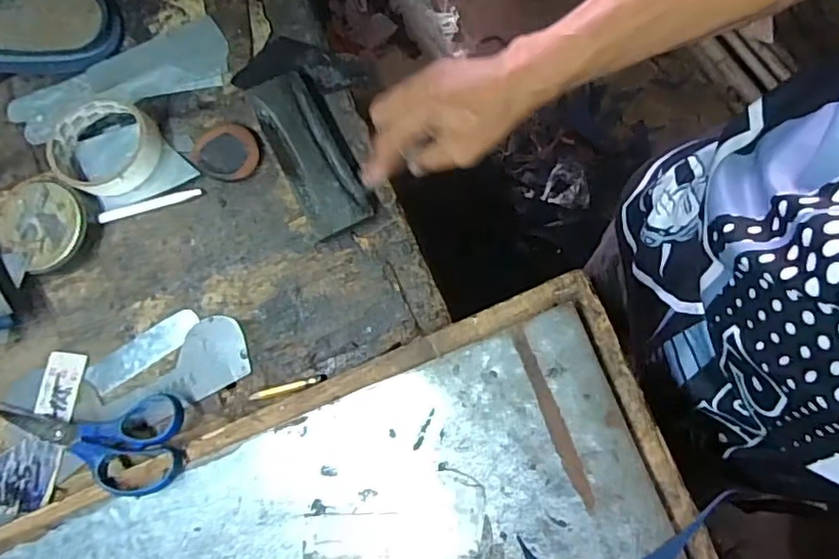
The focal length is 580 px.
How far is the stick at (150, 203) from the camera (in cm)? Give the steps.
Opposite edges: (97, 220), (203, 190)
Actual size across the view ≈ 9.5 cm
Size in the image = √((203 − 97)² + (220 − 190)²) = 110 px
Distance = focal length × actual size ÷ size in the image = 580 × 9.5 ÷ 110 = 50.1 cm
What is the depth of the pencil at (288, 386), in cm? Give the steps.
Opposite edges: (248, 399), (327, 378)
Actual size across the view ≈ 6.6 cm
Size in the image = √((327 − 248)² + (399 − 378)²) = 82 px
Distance = focal length × actual size ÷ size in the image = 580 × 6.6 ÷ 82 = 46.7 cm
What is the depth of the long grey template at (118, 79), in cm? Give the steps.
Opposite edges: (23, 130), (228, 45)
Actual size across the view ≈ 20.9 cm
Size in the image = √((228 − 23)² + (130 − 45)²) = 222 px
Distance = focal length × actual size ÷ size in the image = 580 × 20.9 ÷ 222 = 54.6 cm
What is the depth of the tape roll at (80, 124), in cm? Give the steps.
Opposite edges: (46, 148), (162, 148)
Actual size across the view ≈ 10.0 cm
Size in the image = 162 − 46 = 116 px
Distance = focal length × actual size ÷ size in the image = 580 × 10.0 ÷ 116 = 50.0 cm
